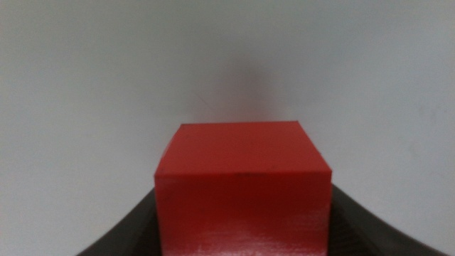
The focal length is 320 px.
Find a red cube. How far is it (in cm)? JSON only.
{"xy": [242, 186], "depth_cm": 9.2}
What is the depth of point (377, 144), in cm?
15.7
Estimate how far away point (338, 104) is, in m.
0.152
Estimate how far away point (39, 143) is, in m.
0.151
